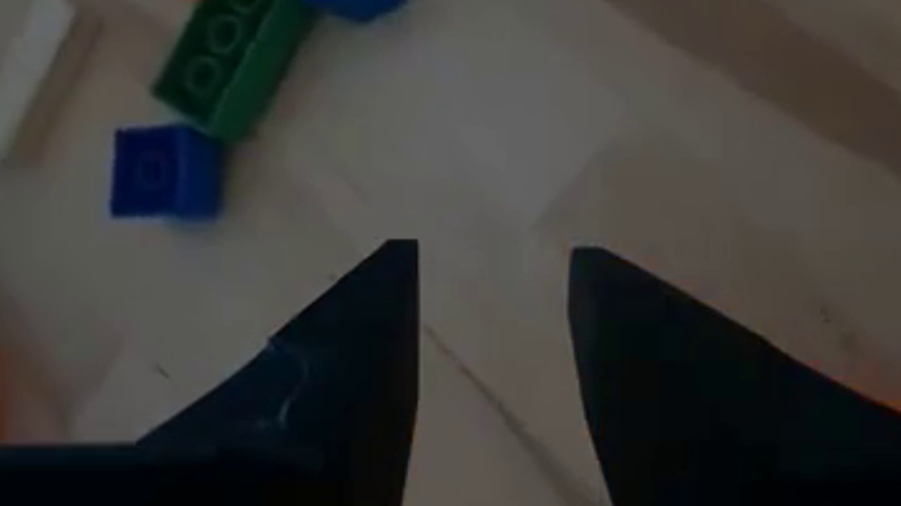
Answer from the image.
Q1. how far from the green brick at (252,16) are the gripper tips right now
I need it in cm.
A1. 19.2

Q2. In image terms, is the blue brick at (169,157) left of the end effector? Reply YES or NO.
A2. YES

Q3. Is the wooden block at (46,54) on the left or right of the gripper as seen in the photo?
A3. left

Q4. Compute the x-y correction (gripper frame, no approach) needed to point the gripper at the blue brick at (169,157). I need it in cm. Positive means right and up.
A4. -9.9, -5.1

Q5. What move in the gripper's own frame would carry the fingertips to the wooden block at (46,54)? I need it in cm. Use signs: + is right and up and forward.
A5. -16.2, -2.9, 21.9

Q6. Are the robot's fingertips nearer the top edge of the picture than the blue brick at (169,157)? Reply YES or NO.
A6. NO

